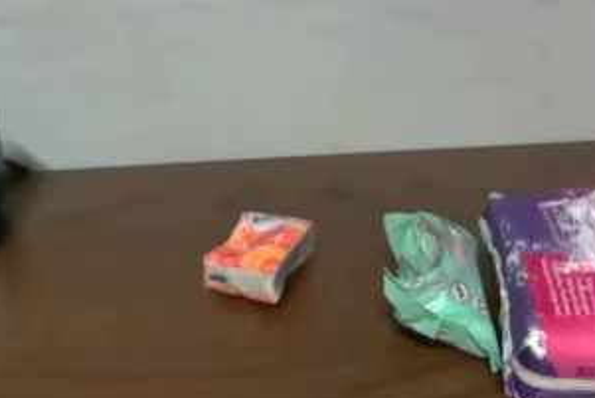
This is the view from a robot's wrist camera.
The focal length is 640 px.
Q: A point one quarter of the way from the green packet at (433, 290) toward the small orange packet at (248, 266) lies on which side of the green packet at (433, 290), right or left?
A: left
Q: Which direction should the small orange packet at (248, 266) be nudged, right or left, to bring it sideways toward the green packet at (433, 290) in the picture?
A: right
